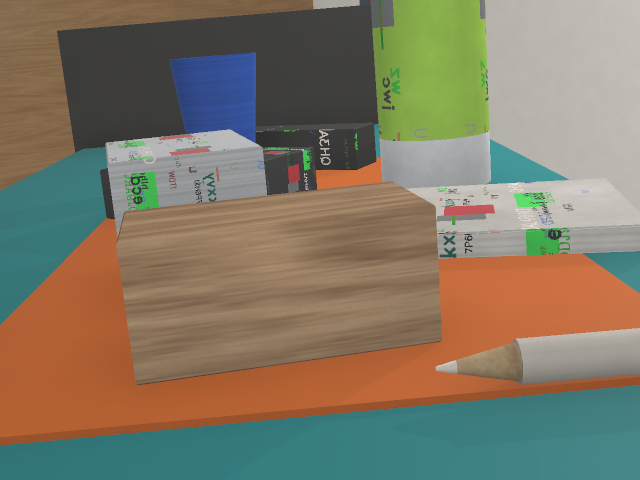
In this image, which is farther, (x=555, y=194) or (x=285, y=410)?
(x=555, y=194)

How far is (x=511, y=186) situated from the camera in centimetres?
56.7

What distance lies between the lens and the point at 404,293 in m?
0.327

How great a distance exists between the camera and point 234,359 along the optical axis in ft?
1.052

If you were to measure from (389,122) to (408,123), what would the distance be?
0.062 ft

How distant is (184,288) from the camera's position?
31.1cm

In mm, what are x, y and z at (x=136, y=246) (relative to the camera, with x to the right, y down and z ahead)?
(-67, 2, 305)

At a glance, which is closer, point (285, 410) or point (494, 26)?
point (285, 410)

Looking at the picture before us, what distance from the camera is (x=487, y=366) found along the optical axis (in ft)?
0.934

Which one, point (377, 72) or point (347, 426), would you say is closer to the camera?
point (347, 426)

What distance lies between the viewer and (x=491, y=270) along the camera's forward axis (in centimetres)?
42.7

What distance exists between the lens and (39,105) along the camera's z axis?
3.347 m

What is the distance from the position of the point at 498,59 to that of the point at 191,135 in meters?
3.060

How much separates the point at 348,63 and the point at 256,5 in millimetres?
2913

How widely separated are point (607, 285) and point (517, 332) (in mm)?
74

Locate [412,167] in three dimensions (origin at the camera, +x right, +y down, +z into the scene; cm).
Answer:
(7.1, -5.6, 64.5)

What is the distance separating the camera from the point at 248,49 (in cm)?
116.6
